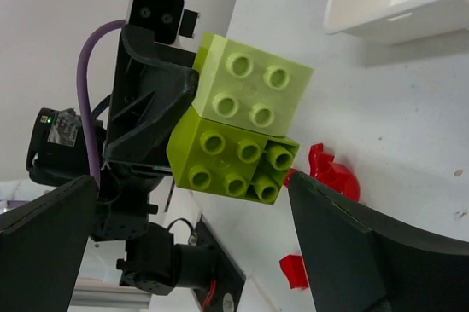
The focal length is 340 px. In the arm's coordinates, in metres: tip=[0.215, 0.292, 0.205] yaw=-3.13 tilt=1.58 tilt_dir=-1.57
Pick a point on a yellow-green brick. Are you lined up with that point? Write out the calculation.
Yellow-green brick: pixel (216, 158)
Spot straight below the gripper: (192, 179)
Gap right in the picture ≈ 0.017 m
Gap up in the picture ≈ 0.001 m
Picture right, in the arm's axes = (cos(yaw), sin(yaw)) = (cos(-3.13), sin(-3.13)) = (-1.000, -0.012)
Picture up, in the arm's axes = (-sin(yaw), cos(yaw)) = (0.012, -1.000)
Move = gap right * picture right + gap up * picture up = 0.017 * (-1.000, -0.012) + 0.001 * (0.012, -1.000) = (-0.017, -0.001) m
Target = tip + move = (0.215, 0.292) + (-0.017, -0.001) = (0.198, 0.291) m
Distance to move = sqrt((-0.017)^2 + (-0.001)^2) = 0.017 m
Lined up (within 0.02 m)? 0.017 < 0.02, so yes
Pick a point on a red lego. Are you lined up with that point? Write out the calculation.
Red lego: pixel (292, 266)
Spot straight below the gripper: (192, 179)
Gap right in the picture ≈ -0.161 m (measured in the arm's xy plane; from this camera angle, the point appears right of the landing spot)
Gap up in the picture ≈ 0.038 m (measured in the arm's xy plane; from this camera angle, the point appears below the landing spot)
Picture right, in the arm's axes = (cos(yaw), sin(yaw)) = (cos(-3.13), sin(-3.13)) = (-1.000, -0.012)
Picture up, in the arm's axes = (-sin(yaw), cos(yaw)) = (0.012, -1.000)
Move = gap right * picture right + gap up * picture up = -0.161 * (-1.000, -0.012) + 0.038 * (0.012, -1.000) = (0.161, -0.036) m
Target = tip + move = (0.215, 0.292) + (0.161, -0.036) = (0.376, 0.256) m
Distance to move = sqrt(0.161^2 + (-0.036)^2) = 0.165 m
Lined up (within 0.02 m)? 0.165 >= 0.02, so no
